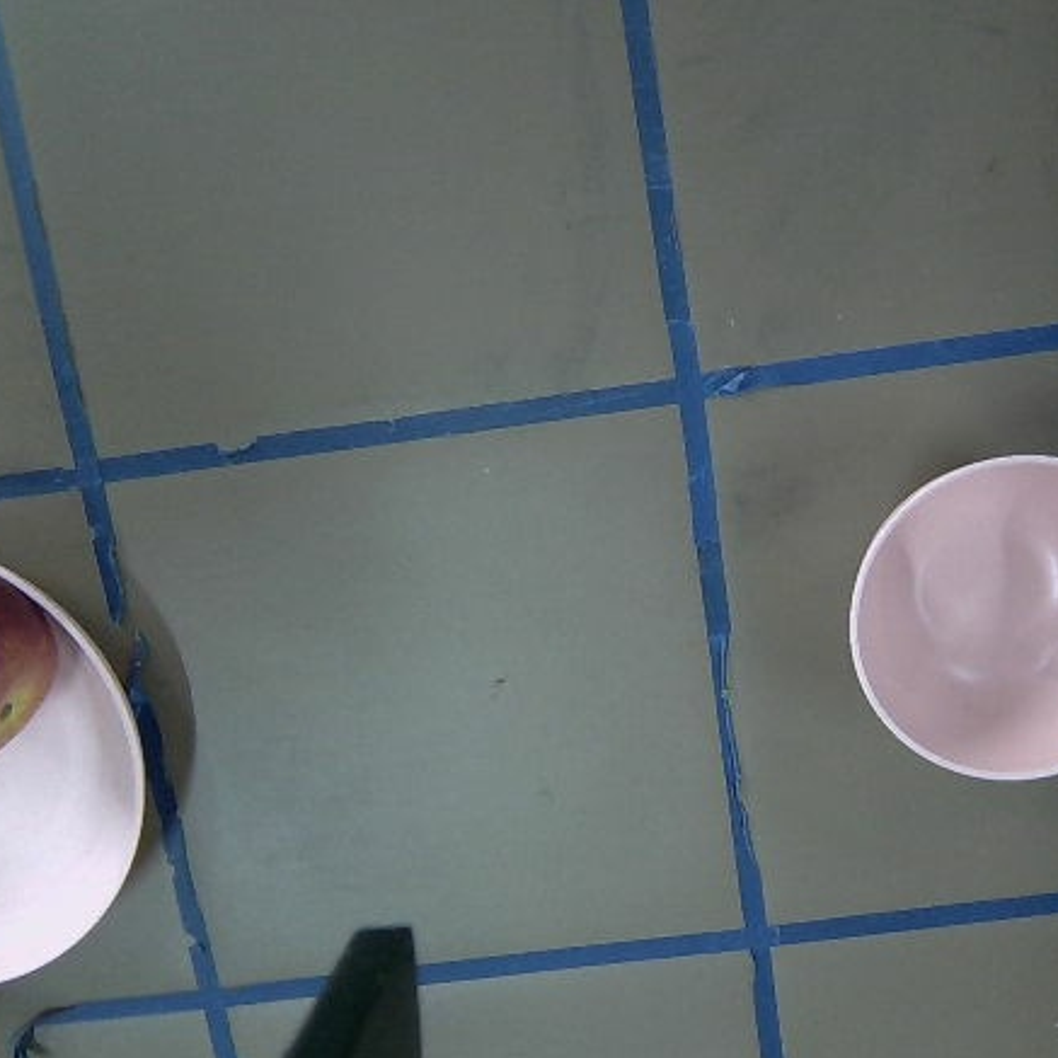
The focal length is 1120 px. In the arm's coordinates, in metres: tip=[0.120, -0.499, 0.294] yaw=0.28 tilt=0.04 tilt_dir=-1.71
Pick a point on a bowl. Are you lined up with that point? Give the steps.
Bowl: pixel (1020, 599)
Going straight down, the gripper lands at: (716, 584)
Error right in the picture ≈ 0.121 m
Error up in the picture ≈ -0.008 m
Picture right, in the arm's axes = (cos(yaw), sin(yaw)) = (cos(0.28), sin(0.28)) = (0.961, 0.276)
Picture up, in the arm's axes = (-sin(yaw), cos(yaw)) = (-0.276, 0.961)
Move = error right · picture right + error up · picture up = 0.121 · (0.961, 0.276) + (-0.008) · (-0.276, 0.961) = (0.118, 0.026) m
New position = tip + move = (0.120, -0.499) + (0.118, 0.026) = (0.238, -0.473) m
Distance to move = √(0.118² + 0.026²) = 0.121 m
Lined up (within 0.02 m)? 0.121 ≥ 0.02, so no
